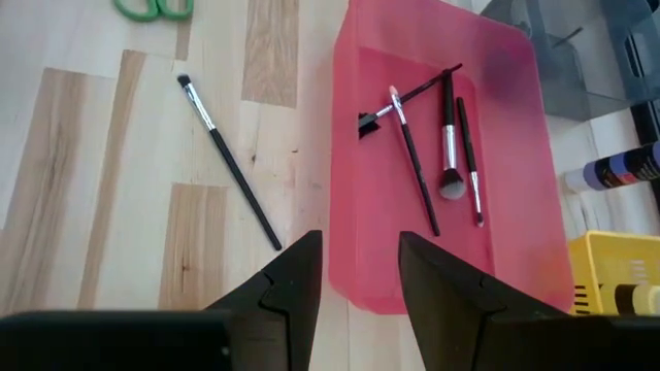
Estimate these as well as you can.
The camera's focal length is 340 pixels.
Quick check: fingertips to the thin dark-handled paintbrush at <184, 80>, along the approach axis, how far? 17.1 cm
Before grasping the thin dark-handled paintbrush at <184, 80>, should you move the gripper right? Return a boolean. False
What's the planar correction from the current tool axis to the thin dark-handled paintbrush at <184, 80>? Left: 12.2 cm, up: 4.2 cm
